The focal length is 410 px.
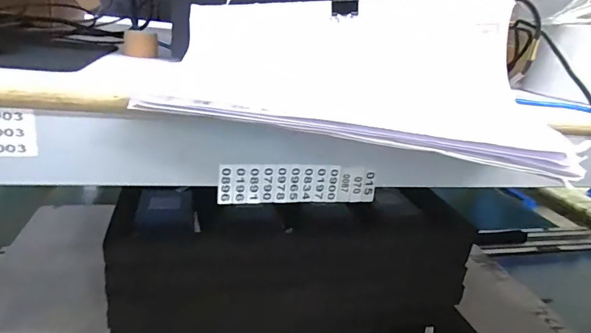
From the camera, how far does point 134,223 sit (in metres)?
0.51

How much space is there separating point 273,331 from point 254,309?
0.121 feet

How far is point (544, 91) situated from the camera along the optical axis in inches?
20.17

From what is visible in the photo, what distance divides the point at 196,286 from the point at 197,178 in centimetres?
27.1

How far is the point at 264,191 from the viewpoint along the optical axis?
298 millimetres

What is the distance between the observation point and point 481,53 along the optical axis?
362 millimetres

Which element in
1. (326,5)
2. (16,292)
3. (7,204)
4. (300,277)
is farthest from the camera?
(7,204)

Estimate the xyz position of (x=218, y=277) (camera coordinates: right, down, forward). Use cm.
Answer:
(-9.8, 14.0, 52.0)

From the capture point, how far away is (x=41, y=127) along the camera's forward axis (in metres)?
0.25

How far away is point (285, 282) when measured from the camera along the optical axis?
0.56 m

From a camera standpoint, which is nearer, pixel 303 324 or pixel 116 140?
pixel 116 140

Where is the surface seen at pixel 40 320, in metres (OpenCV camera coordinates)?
(-0.355, 0.215, 0.580)

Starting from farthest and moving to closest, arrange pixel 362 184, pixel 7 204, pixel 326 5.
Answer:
1. pixel 7 204
2. pixel 326 5
3. pixel 362 184

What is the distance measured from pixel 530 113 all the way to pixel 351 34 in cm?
16.9

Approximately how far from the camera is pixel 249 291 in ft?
1.75

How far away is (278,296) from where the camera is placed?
549mm

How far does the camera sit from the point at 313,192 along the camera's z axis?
310 mm

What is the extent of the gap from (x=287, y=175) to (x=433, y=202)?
43.4cm

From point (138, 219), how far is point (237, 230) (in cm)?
12.6

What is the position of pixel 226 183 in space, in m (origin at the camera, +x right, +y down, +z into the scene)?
(-0.049, 0.012, 0.289)

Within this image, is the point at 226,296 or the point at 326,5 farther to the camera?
the point at 226,296

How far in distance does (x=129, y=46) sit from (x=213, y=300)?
0.31 meters

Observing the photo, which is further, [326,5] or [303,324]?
[303,324]
